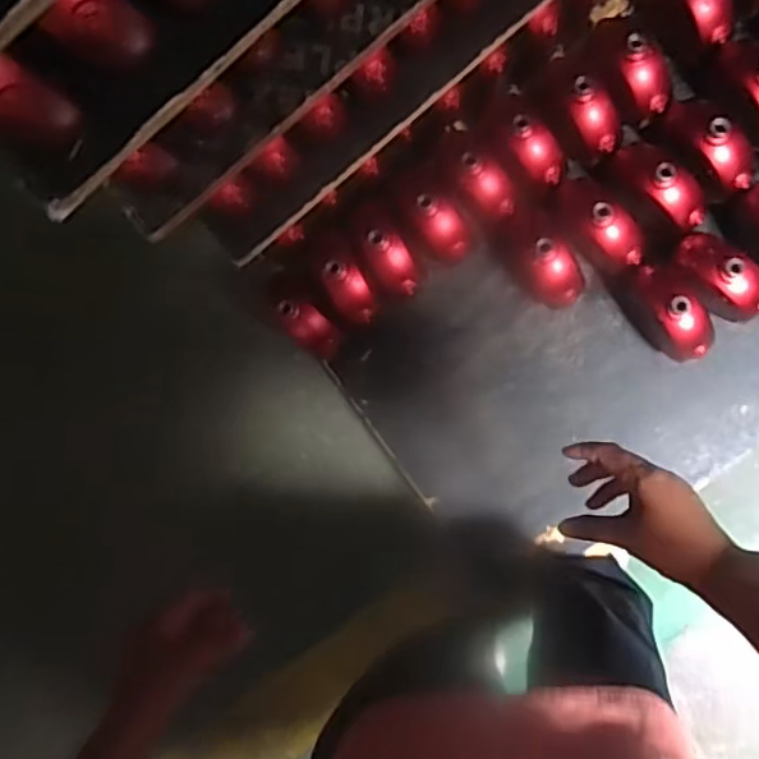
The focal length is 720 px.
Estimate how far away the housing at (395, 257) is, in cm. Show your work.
Edge pixels: (375, 227), (405, 296)
Real size ≈ 10.3 cm
Size in the image = √((405 − 375)² + (296 − 227)²) = 75 px
Depth = focal length × real size ÷ size in the image = 720 × 10.3 ÷ 75 = 98.9 cm
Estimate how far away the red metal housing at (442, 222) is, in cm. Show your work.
Edge pixels: (422, 190), (458, 261)
Real size ≈ 10.7 cm
Size in the image = √((458 − 422)² + (261 − 190)²) = 80 px
Depth = focal length × real size ÷ size in the image = 720 × 10.7 ÷ 80 = 96.3 cm
